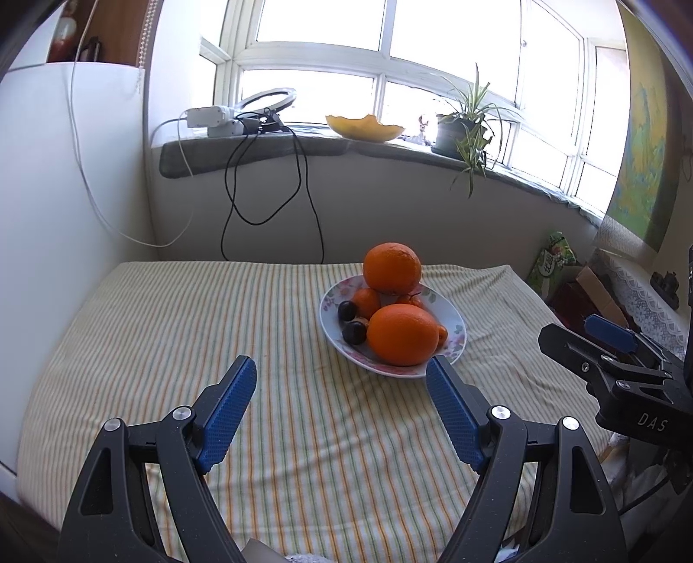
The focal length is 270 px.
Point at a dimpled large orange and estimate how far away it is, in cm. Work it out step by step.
Position in the image: (390, 264)
Edge pixels: (363, 268), (421, 268)
Apparent span = 421 - 363 = 58 px
True span ≈ 7.0 cm
Depth = focal length × true span / apparent span = 270 × 7.0 / 58 = 32.6 cm
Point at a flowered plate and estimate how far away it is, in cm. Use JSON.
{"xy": [340, 292], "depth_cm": 34.1}
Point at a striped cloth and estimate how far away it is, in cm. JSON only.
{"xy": [342, 466], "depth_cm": 18.4}
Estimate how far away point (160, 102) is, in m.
0.401
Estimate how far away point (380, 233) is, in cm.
63.3
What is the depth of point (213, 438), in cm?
6.6
